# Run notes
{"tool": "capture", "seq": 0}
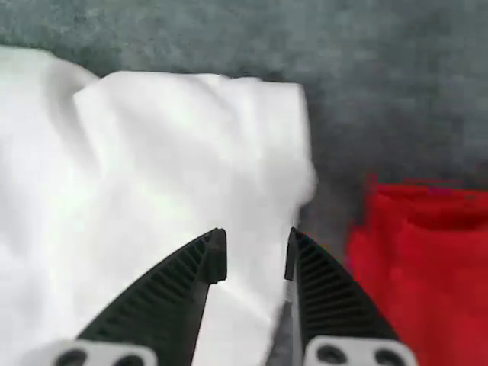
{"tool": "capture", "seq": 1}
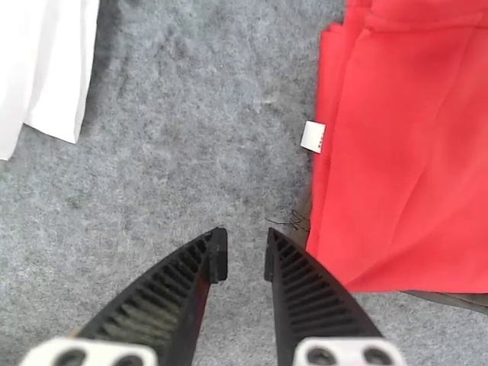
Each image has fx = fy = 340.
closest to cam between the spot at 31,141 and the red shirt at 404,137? the red shirt at 404,137
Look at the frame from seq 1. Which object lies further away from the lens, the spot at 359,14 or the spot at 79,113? the spot at 79,113
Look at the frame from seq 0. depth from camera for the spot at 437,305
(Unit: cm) approx. 15.1 cm
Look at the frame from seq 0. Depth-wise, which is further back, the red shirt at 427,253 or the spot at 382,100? the spot at 382,100
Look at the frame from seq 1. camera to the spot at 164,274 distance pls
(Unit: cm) approx. 10.2 cm
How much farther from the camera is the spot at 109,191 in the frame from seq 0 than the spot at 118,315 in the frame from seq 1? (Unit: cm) 9.3 cm
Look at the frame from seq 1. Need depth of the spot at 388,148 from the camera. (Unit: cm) approx. 16.3 cm
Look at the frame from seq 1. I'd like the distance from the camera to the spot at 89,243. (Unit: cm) approx. 21.9 cm
